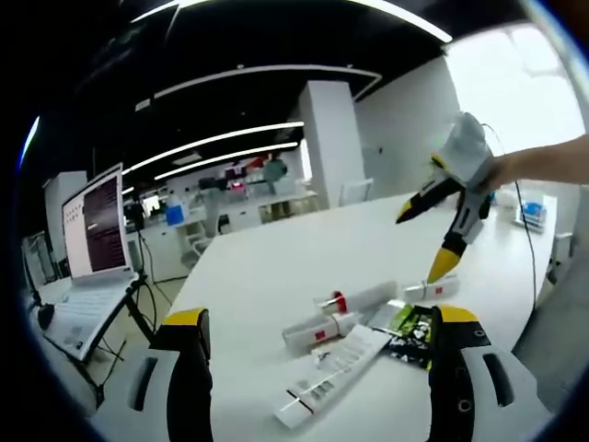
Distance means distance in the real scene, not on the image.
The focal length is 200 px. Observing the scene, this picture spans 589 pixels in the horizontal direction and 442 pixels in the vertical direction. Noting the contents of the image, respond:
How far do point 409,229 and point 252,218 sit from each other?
6.565 ft

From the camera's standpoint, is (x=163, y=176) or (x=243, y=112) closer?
(x=243, y=112)

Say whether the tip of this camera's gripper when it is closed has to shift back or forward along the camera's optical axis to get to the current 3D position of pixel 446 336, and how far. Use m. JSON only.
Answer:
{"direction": "back", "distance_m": 0.062}

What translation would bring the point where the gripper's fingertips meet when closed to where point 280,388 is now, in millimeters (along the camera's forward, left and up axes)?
(60, 41, -158)

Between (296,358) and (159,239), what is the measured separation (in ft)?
8.675

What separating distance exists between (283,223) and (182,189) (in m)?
5.142

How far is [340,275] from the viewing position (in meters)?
0.452

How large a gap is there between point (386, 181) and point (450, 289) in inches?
123.24

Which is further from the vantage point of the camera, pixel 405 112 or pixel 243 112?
pixel 243 112

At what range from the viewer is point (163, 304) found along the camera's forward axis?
1535 mm

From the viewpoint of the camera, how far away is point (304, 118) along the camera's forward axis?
9.043ft

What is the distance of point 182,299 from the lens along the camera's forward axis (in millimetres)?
414

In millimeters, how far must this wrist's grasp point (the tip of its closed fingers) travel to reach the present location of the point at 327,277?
341

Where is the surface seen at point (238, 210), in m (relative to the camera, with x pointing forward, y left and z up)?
(2.252, 0.912, 0.197)

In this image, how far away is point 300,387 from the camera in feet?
0.536

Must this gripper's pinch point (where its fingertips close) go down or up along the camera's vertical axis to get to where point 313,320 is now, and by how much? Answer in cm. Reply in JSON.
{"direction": "down", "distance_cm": 9.3}

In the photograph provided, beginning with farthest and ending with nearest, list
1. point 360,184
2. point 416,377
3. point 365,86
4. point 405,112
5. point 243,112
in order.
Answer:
point 243,112 → point 365,86 → point 405,112 → point 360,184 → point 416,377

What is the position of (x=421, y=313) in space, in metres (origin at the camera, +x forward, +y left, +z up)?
(0.262, -0.178, -0.143)

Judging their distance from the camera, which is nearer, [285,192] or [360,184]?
[360,184]

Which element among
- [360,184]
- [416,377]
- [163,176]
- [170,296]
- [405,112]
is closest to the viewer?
[416,377]

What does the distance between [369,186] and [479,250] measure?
1221mm

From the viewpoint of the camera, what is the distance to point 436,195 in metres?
0.247

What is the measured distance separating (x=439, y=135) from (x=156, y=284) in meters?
4.313

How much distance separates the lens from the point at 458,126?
0.462 ft

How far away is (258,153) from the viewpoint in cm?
505.0

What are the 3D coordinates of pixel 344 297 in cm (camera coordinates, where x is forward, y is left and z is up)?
(30.9, -5.2, -11.9)

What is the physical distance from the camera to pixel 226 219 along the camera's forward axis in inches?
98.18
